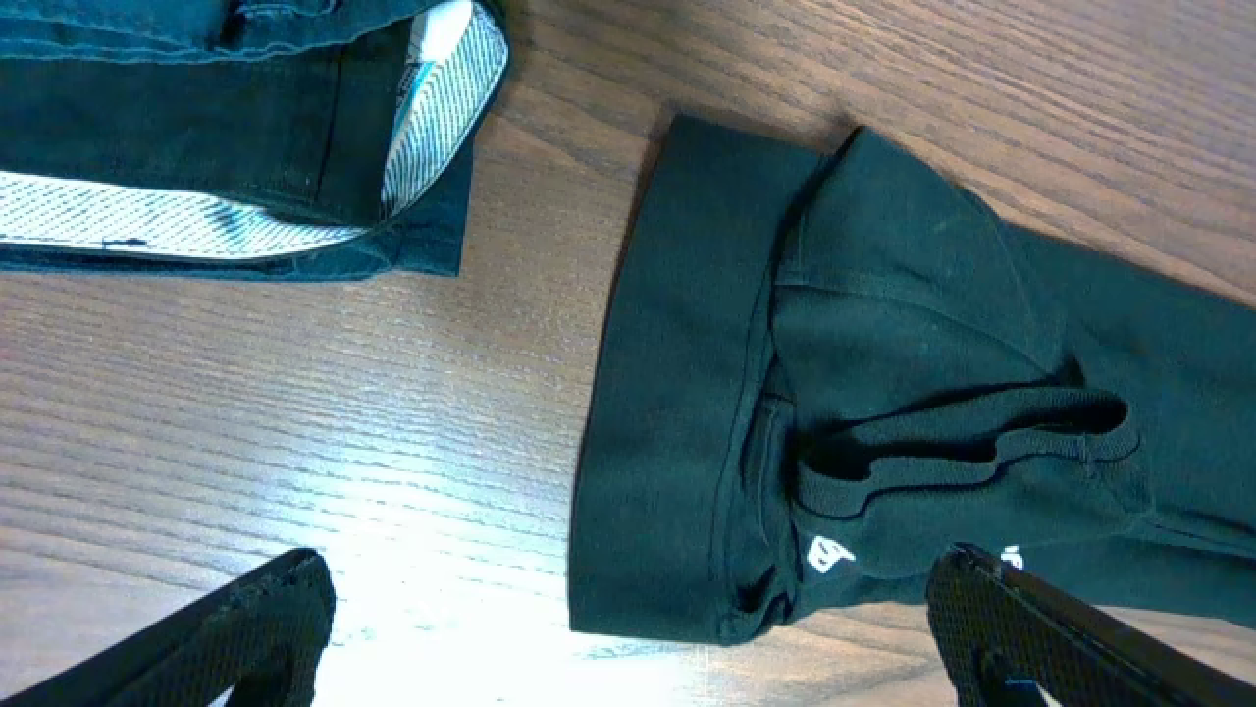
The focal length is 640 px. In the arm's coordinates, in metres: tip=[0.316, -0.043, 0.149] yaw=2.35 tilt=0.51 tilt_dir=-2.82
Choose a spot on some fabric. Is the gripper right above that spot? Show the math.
Fabric: at (905, 381)
Where the gripper would land: (532, 437)
Offset right in the image ≈ 0.153 m
Offset up in the image ≈ 0.023 m
Image right, in the arm's axes = (cos(yaw), sin(yaw)) = (cos(2.35), sin(2.35)) = (-0.703, 0.711)
Image up, in the arm's axes = (-sin(yaw), cos(yaw)) = (-0.711, -0.703)
Move = offset right × image right + offset up × image up = 0.153 × (-0.703, 0.711) + 0.023 × (-0.711, -0.703) = (-0.124, 0.093) m
Goal = tip + move = (0.316, -0.043) + (-0.124, 0.093) = (0.192, 0.050) m
Distance to move = √((-0.124)² + 0.093²) = 0.155 m
Lined up (within 0.02 m)? 0.155 ≥ 0.02, so no
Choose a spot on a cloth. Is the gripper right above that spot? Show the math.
Cloth: at (267, 167)
Where the gripper would land: (532, 437)
Offset right in the image ≈ -0.076 m
Offset up in the image ≈ 0.082 m
Image right, in the arm's axes = (cos(yaw), sin(yaw)) = (cos(2.35), sin(2.35)) = (-0.703, 0.711)
Image up, in the arm's axes = (-sin(yaw), cos(yaw)) = (-0.711, -0.703)
Move = offset right × image right + offset up × image up = -0.076 × (-0.703, 0.711) + 0.082 × (-0.711, -0.703) = (-0.005, -0.112) m
Goal = tip + move = (0.316, -0.043) + (-0.005, -0.112) = (0.311, -0.155) m
Distance to move = √((-0.005)² + (-0.112)²) = 0.112 m
Lined up (within 0.02 m)? 0.112 ≥ 0.02, so no
